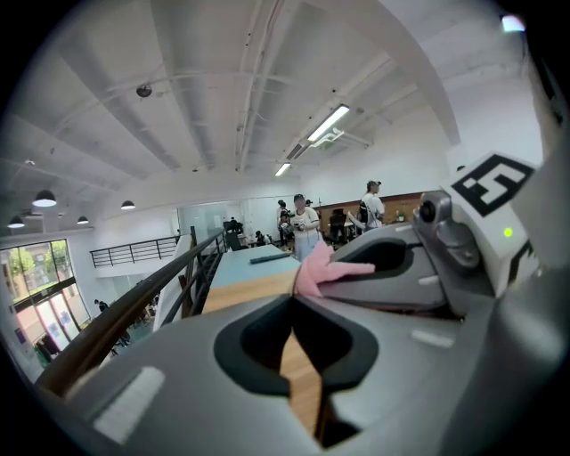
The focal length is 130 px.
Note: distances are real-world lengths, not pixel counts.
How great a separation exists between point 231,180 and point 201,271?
520.6 centimetres

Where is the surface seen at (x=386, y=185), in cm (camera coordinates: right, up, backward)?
(239.9, 103.5, -281.7)

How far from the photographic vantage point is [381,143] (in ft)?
8.59

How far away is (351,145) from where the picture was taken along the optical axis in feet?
10.05

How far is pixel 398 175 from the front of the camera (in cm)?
246.0

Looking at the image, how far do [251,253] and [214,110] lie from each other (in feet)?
10.41

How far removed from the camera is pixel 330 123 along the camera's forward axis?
216.4cm

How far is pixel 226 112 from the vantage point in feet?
7.60

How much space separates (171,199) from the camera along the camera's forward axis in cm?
454.6

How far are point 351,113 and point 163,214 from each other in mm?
7451

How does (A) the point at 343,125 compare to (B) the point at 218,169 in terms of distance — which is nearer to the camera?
(A) the point at 343,125

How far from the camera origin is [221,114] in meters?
2.34

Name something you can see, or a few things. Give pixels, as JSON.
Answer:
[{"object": "cloth", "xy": [314, 274]}]

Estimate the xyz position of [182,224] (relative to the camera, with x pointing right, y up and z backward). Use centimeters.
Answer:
(-512.8, 12.7, -546.8)

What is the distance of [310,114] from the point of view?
8.563ft

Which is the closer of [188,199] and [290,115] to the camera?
[290,115]

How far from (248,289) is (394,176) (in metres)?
3.62

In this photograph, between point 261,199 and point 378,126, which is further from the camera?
point 261,199
